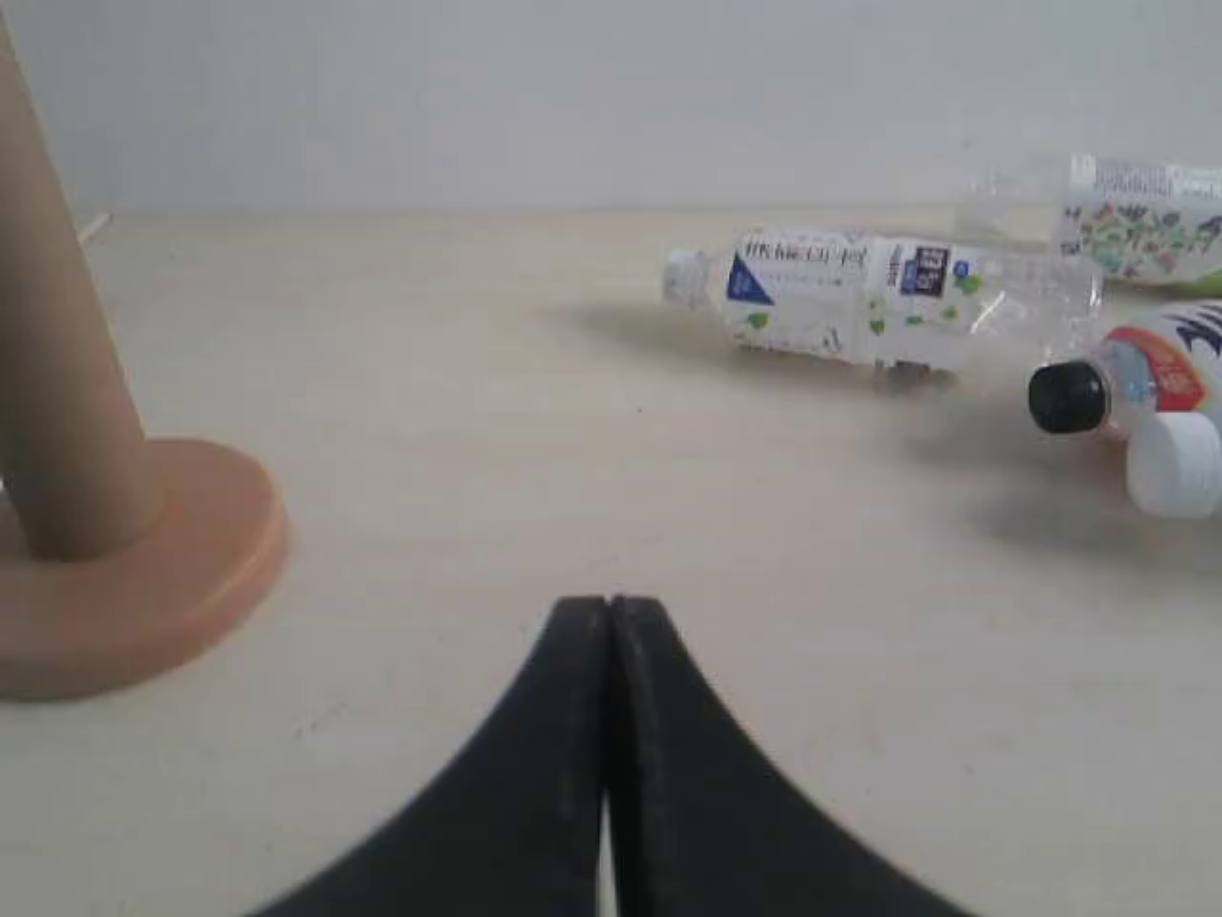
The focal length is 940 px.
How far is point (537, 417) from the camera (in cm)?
47.3
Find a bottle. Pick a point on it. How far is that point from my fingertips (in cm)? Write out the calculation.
Where the fingertips would meet: pixel (620, 666), depth ≈ 12.0 cm
Bottle: pixel (850, 297), depth ≈ 46.2 cm
Ahead = object depth - fingertip depth = 46.2 - 12.0 = 34.2 cm
Right of the fingertips ≈ 11.8 cm
Down from the fingertips ≈ -9.0 cm
Total distance = √(ahead² + right² + down²) = √(34.2² + 11.8² + (-9.0)²) = 37.3 cm
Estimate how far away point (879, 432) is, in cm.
45.6
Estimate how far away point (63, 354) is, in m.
0.312
